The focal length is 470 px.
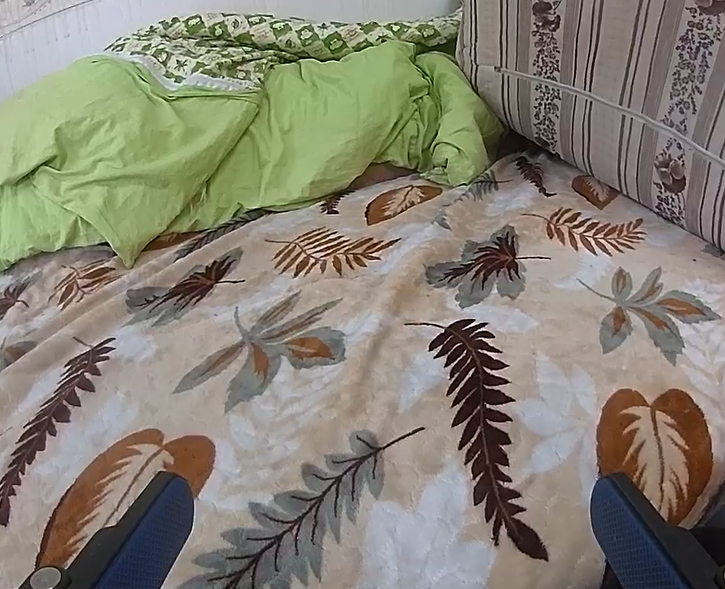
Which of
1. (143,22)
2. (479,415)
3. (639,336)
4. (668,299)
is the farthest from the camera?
(143,22)

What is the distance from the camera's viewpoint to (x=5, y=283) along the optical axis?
61.8 cm

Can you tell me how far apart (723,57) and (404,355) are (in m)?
0.514

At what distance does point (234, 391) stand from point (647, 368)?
34.2cm

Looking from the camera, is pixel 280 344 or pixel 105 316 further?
pixel 105 316

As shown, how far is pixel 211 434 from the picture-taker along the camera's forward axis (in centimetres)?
33.2

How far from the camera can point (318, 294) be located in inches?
19.51

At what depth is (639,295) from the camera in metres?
0.424

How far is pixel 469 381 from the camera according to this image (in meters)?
0.346

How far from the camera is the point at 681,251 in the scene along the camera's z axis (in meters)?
0.495

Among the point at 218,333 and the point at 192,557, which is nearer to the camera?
the point at 192,557

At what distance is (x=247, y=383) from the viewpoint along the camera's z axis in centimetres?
38.5

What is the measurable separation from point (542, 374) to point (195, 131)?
0.629m

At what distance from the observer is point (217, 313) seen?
487mm

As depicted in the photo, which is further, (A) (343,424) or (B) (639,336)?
(B) (639,336)

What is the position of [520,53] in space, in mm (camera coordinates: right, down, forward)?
(254, -410, 689)

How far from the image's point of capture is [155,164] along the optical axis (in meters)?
0.650

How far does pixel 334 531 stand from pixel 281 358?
189 mm

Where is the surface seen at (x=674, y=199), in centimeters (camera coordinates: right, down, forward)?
(42.2, -14.1, 53.7)

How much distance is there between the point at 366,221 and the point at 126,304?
0.339 meters

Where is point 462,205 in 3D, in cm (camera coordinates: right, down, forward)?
(13.7, -12.4, 63.8)

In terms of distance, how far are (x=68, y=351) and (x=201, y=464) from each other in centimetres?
25.9

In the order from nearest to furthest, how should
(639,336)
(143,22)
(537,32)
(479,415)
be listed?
(479,415), (639,336), (537,32), (143,22)
